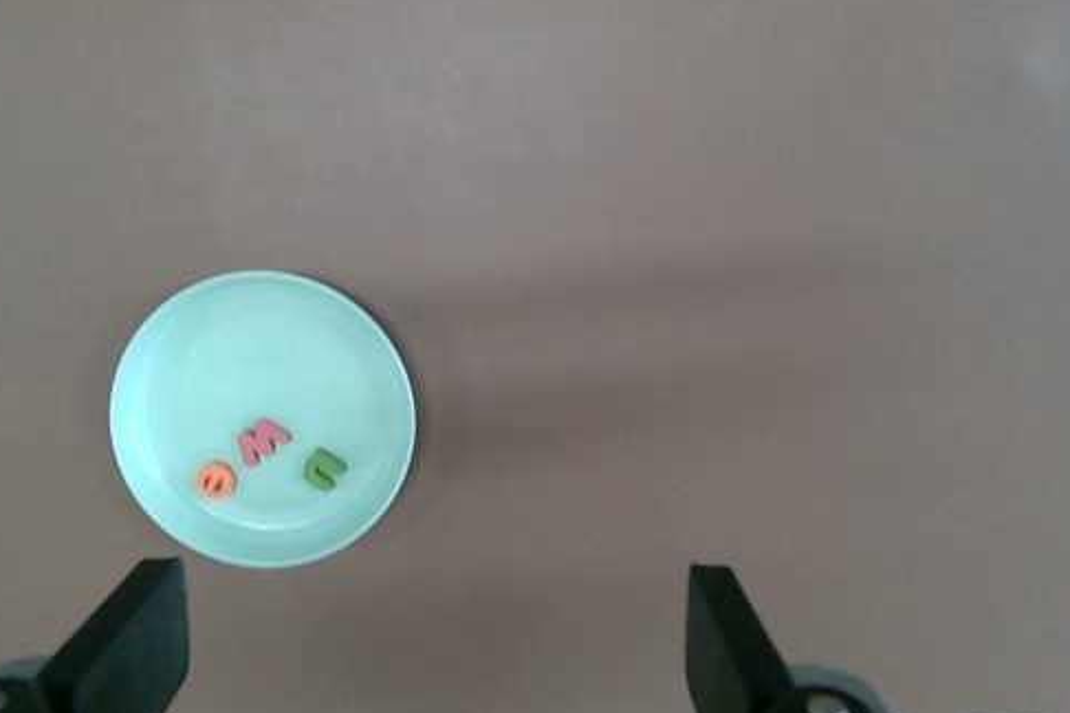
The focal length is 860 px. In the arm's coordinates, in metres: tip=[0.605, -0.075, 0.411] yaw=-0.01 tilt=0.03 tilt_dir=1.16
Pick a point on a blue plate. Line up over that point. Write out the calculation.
Blue plate: pixel (263, 412)
Spot straight below the gripper: (472, 305)
Error right in the image ≈ -0.142 m
Error up in the image ≈ -0.069 m
Image right, in the arm's axes = (cos(yaw), sin(yaw)) = (cos(-0.01), sin(-0.01)) = (1.000, -0.010)
Image up, in the arm's axes = (-sin(yaw), cos(yaw)) = (0.010, 1.000)
Move = error right * image right + error up * image up = -0.142 * (1.000, -0.010) + (-0.069) * (0.010, 1.000) = (-0.143, -0.068) m
Goal = tip + move = (0.605, -0.075) + (-0.143, -0.068) = (0.462, -0.143) m
Length of the move = sqrt((-0.143)^2 + (-0.068)^2) = 0.158 m
Lined up before the move (within 0.02 m)? 0.158 >= 0.02, so no
